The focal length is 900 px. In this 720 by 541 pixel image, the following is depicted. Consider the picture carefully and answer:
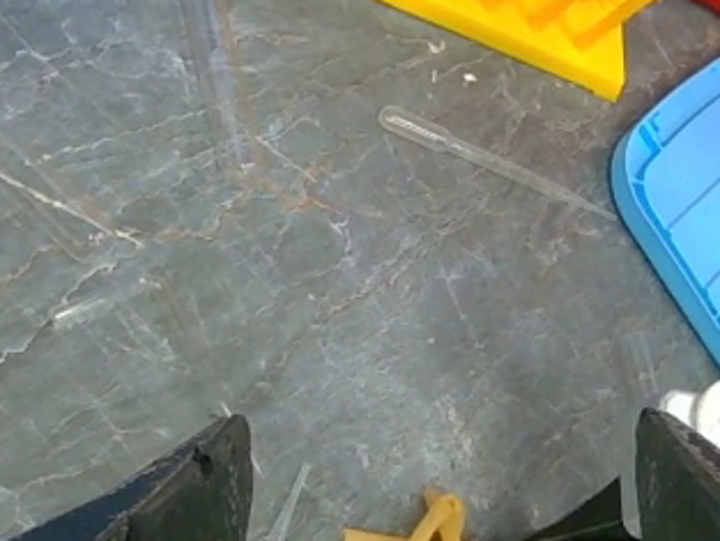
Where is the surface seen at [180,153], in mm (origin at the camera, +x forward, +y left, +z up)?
(403, 76, 50)

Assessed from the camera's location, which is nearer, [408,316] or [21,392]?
[21,392]

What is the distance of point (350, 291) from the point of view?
16.43 inches

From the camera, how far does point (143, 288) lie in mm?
375

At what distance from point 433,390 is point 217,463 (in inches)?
11.75

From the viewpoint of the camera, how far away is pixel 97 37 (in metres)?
0.403

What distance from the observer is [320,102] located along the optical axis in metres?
0.445

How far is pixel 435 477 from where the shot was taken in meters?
0.404

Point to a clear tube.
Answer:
(486, 159)

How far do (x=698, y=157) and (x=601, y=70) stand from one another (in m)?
0.087

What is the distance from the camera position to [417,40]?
0.486m

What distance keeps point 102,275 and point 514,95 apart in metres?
0.254

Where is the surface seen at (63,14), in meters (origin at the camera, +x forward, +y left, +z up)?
(0.400, 0.124, 0.107)

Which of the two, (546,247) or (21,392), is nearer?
(21,392)

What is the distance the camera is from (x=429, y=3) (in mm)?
484

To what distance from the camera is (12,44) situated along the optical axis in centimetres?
38.5

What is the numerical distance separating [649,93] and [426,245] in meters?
0.216

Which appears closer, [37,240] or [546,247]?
[37,240]
